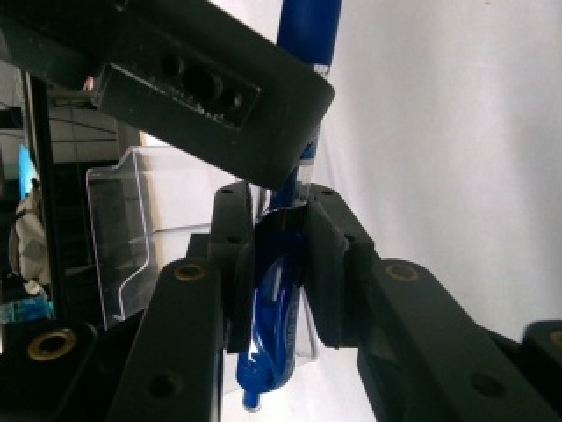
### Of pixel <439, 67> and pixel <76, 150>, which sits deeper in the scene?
pixel <76, 150>

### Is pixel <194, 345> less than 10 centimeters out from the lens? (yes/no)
yes

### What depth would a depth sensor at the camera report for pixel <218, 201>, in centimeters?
roughly 10.1 centimeters

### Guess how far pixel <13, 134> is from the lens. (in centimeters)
roughly 141.7 centimeters

